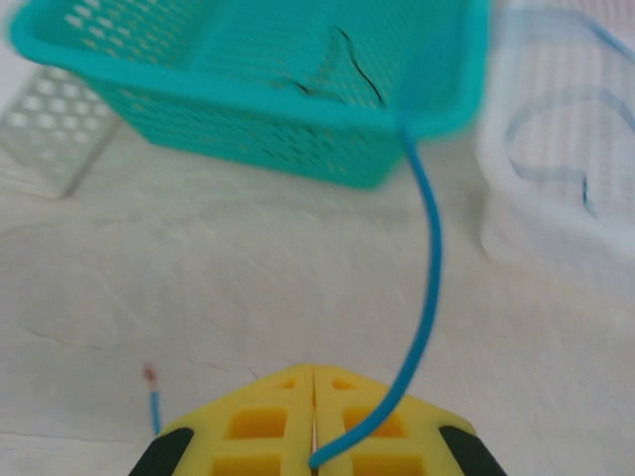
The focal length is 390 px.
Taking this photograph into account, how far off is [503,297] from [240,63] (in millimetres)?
288

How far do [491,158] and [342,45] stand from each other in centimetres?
24.6

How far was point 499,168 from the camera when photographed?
16.8cm

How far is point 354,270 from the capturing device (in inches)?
10.21

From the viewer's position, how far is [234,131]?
24.3 centimetres

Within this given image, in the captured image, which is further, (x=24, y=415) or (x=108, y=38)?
(x=108, y=38)

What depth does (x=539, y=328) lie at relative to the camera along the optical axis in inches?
9.51

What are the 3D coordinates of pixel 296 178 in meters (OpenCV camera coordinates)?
(-0.012, -0.046, 0.294)

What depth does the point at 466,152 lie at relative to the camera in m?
0.31

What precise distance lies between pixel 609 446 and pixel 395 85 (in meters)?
0.29

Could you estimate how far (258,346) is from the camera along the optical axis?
0.769 ft

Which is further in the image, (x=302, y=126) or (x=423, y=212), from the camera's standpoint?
(x=423, y=212)

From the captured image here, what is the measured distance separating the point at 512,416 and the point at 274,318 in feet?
0.48

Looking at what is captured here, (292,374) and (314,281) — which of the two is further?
(314,281)

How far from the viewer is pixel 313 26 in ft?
1.24

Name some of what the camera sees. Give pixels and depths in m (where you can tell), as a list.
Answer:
- teal basket (248, 109): 0.190 m
- blue cable (435, 268)
- white basket (556, 228): 0.161 m

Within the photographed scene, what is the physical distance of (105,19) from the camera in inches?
10.40

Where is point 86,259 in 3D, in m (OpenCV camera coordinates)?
(-0.152, 0.013, 0.261)
